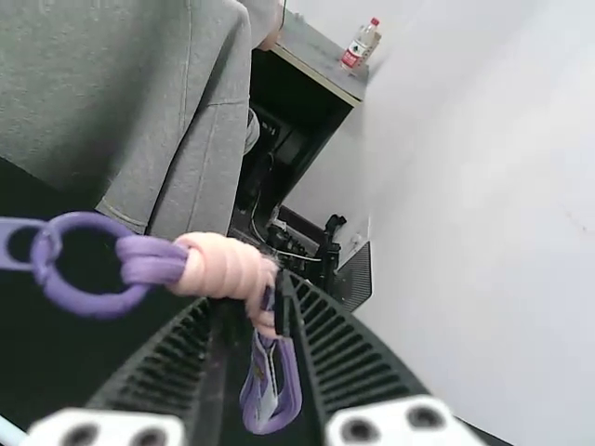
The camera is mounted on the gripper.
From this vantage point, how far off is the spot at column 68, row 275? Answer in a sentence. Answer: The camera is separated from the spot at column 68, row 275 by 38.6 cm.
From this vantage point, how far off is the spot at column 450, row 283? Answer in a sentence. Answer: The camera is separated from the spot at column 450, row 283 by 88.2 cm.
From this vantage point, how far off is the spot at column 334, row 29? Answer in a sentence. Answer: The camera is separated from the spot at column 334, row 29 by 177.3 cm.
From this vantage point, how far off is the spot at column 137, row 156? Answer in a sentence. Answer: The camera is separated from the spot at column 137, row 156 by 51.5 cm.
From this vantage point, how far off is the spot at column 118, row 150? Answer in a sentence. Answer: The camera is separated from the spot at column 118, row 150 by 51.1 cm.
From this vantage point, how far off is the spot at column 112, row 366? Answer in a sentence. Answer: The camera is separated from the spot at column 112, row 366 by 35.3 cm.
